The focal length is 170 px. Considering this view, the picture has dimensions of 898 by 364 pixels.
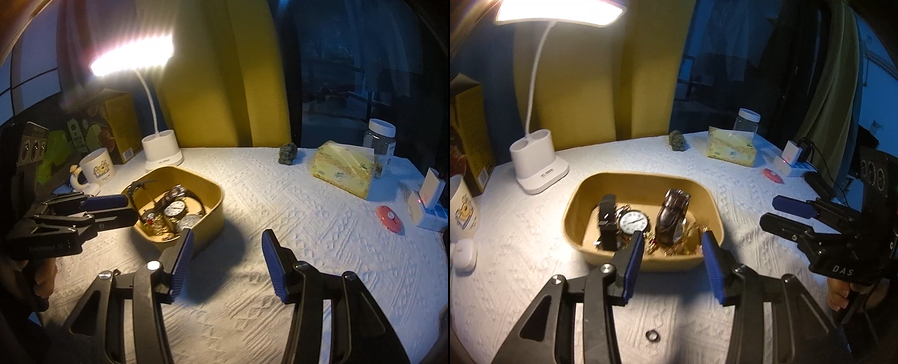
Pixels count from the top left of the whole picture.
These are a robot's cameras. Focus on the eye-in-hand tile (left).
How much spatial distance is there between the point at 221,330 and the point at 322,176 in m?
0.287

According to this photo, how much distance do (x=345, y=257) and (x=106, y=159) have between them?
0.548m

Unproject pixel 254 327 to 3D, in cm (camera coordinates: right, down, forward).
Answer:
(2.6, 13.3, 12.1)

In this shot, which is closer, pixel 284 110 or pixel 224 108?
pixel 284 110

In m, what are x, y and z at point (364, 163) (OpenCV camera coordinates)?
(0.229, -0.039, 0.216)

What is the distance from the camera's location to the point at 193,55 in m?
0.320

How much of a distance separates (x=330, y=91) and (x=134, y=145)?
0.807 metres

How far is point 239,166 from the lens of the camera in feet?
1.215

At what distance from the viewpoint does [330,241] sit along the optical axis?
0.599 feet

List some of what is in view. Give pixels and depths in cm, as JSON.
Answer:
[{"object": "figurine", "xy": [288, 153], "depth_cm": 33.3}, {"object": "yellow box", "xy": [119, 126], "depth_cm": 42.9}, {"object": "white desk lamp", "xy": [162, 156], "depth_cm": 42.8}, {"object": "white-faced watch", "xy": [175, 209], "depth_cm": 26.5}, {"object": "mug", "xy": [98, 169], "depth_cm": 36.2}, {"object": "tan tray", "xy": [215, 193], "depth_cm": 23.2}]

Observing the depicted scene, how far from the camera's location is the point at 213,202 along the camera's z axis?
0.249 meters

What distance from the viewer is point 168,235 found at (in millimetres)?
227

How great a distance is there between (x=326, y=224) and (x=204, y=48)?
43.6 centimetres

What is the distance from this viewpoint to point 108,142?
1.416 feet

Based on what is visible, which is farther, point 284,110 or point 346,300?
point 284,110

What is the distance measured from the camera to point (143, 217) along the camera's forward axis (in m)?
0.250

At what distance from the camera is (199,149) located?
0.477 metres

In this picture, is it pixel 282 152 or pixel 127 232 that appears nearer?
pixel 127 232
